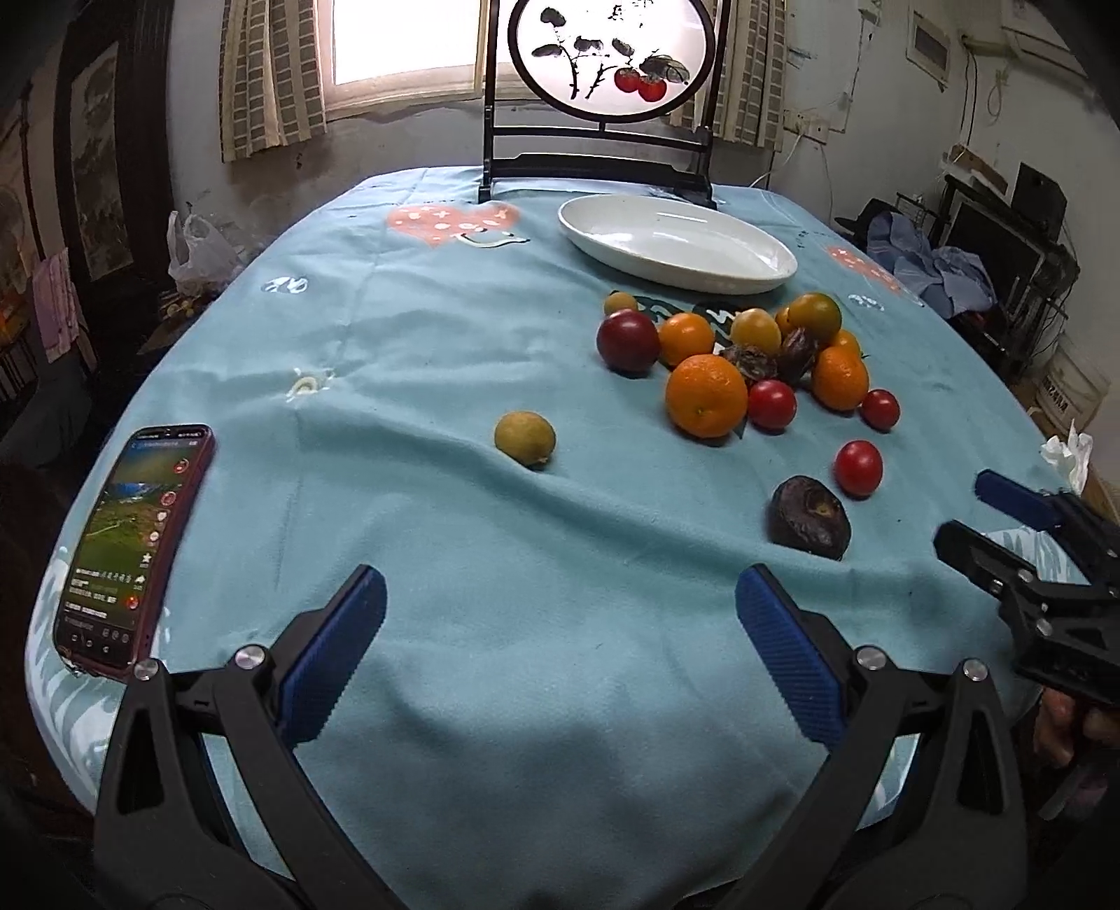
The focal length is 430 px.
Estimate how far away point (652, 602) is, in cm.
15.9
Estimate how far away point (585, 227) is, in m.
0.43
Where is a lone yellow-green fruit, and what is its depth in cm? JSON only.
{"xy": [525, 437], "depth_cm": 19.6}
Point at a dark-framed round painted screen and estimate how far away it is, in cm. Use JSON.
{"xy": [602, 91], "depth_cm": 48.4}
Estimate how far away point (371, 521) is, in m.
0.18
